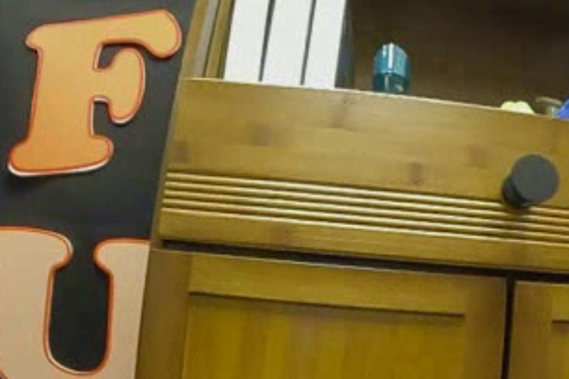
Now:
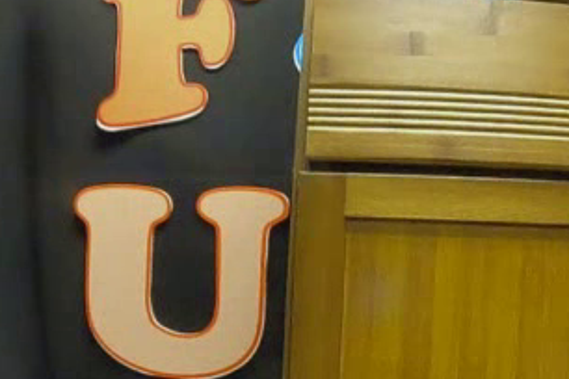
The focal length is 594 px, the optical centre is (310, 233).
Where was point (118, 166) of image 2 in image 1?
[25, 209]
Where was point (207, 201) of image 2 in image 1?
[103, 250]
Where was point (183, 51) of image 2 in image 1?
[94, 103]
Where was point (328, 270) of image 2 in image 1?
[171, 337]
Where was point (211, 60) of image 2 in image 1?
[119, 114]
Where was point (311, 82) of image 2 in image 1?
[170, 166]
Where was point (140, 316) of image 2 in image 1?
[37, 352]
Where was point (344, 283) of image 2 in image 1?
[185, 350]
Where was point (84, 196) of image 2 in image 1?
out of view
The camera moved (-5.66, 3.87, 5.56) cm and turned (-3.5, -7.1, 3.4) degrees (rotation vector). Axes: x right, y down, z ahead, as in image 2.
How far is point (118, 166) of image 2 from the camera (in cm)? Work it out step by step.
In image 1: (25, 209)
Lens distortion: too large to triangulate
Estimated depth: about 83.6 cm
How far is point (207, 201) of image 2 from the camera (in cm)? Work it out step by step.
In image 1: (103, 250)
Lens distortion: too large to triangulate
Estimated depth: about 80.4 cm
